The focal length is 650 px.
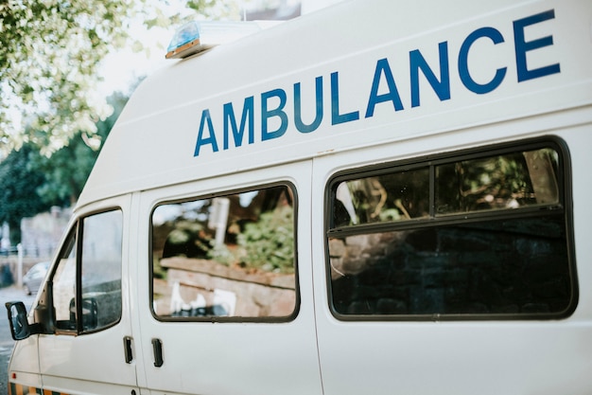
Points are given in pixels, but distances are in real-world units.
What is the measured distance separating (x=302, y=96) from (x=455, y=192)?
0.89 meters

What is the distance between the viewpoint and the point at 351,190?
2.89 meters

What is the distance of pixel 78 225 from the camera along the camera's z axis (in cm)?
415

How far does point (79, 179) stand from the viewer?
30750mm

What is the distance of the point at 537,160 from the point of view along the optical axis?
239cm

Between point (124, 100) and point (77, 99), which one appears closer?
point (77, 99)

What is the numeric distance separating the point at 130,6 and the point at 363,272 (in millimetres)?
8084

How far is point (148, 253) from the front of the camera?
3746 millimetres

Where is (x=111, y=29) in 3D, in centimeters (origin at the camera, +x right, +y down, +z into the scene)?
(-283, -256, 1002)

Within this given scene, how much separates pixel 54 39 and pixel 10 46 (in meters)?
0.66

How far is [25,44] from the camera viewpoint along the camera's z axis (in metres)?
10.1

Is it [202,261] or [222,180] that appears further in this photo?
[202,261]

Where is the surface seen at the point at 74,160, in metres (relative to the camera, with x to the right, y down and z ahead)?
(-10.25, -1.71, 30.23)

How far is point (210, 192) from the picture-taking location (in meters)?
3.41

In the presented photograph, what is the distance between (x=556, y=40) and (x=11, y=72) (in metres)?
9.83

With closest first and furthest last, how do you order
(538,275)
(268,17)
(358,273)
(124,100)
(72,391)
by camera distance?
1. (538,275)
2. (358,273)
3. (72,391)
4. (268,17)
5. (124,100)

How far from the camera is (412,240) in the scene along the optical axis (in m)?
2.76

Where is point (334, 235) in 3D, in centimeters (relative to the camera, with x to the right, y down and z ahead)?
(17, 17, 289)

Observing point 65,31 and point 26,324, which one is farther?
point 65,31

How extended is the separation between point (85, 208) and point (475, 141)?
8.61ft

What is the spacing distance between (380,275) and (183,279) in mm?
1764

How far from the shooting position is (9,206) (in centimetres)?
3412

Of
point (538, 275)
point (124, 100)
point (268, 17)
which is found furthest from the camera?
point (124, 100)
